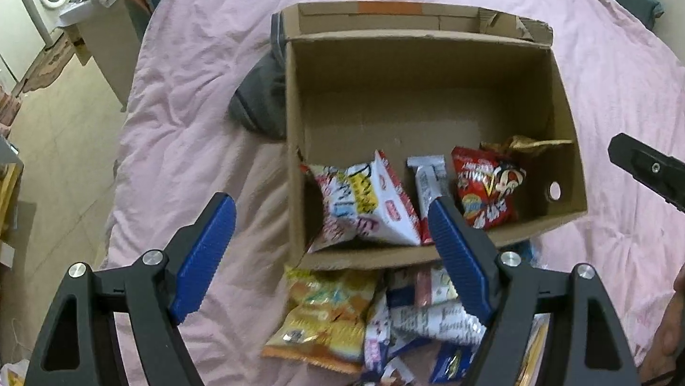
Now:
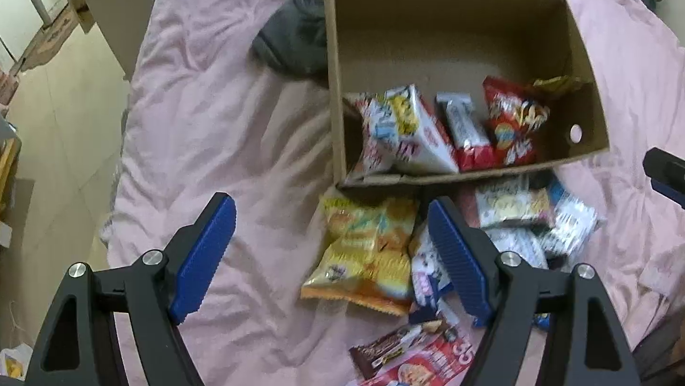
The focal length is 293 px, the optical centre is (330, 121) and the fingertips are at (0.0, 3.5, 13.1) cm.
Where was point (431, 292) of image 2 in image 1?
[379, 358]
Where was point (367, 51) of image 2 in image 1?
[338, 116]
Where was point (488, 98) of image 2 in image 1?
[457, 168]
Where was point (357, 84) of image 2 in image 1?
[326, 152]
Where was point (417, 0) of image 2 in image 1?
[387, 65]
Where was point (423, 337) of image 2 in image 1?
out of view
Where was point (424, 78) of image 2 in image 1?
[396, 141]
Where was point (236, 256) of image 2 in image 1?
[212, 311]
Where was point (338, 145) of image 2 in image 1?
[296, 224]
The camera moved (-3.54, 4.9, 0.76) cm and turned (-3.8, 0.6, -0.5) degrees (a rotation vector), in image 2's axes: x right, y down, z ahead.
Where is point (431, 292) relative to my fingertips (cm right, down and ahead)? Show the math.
In image 1: (379, 358)
Lens distortion: too large to triangulate
Estimated depth ≈ 16.7 cm
Right of the camera ≈ 6.9 cm
Down from the camera ≈ 11.6 cm
From the fingertips = (right, down, depth) - fingertips = (6.9, 11.6, 16.7) - (0.0, 3.5, 13.1) = (6.9, 8.1, 3.6) cm
Between the fingers? no
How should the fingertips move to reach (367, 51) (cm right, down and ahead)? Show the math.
In image 1: (338, 116)
Lens distortion: small
Without the rotation = (338, 116) rotated by (3.8, -0.6, 0.5) degrees = (335, 97)
Parallax in y = 97 - 51 = 46 px
Pixels from centre = 97 - 121 = -24 px
Depth = (focal length · move down - pixels from centre · move ahead) / parallax = (293 · 4.9 - (-24) · 0.76) / 46 = (1435.7 - (-18.24)) / 46 = 1453.94 / 46 = 31.6 cm
Right of the camera ≈ 4.1 cm
Down from the camera ≈ -7.7 cm
From the fingertips = (right, down, depth) - fingertips = (4.1, -7.7, 31.6) - (0.0, 3.5, 13.1) = (4.1, -11.2, 18.5) cm
Between the fingers? no
